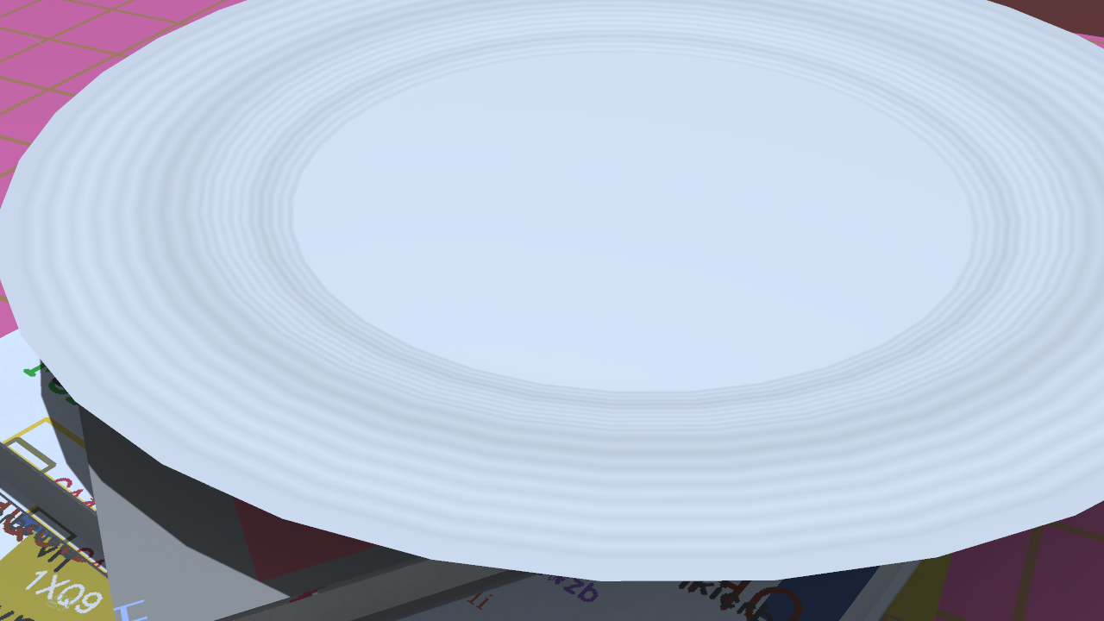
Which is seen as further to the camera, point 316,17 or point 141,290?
point 316,17

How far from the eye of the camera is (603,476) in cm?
14.9

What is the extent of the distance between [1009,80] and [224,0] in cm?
30.1

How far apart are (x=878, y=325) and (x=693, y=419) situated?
0.140 feet

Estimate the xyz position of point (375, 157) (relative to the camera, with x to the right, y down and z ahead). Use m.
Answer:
(-0.034, -0.030, 0.236)

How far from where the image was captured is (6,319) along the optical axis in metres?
0.279

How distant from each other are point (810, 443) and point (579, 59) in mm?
143

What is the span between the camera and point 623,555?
0.135 m

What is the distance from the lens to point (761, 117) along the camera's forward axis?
25.0cm

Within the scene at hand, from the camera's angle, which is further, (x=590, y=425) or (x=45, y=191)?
(x=45, y=191)

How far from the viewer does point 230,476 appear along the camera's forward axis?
0.477 feet

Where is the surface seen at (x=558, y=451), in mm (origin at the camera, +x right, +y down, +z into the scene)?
(1, 18, 154)

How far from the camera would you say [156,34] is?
16.52 inches

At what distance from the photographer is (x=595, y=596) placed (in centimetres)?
16.2

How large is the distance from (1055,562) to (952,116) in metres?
0.089

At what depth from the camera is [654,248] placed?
0.208 m

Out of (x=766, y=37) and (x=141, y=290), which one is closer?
(x=141, y=290)
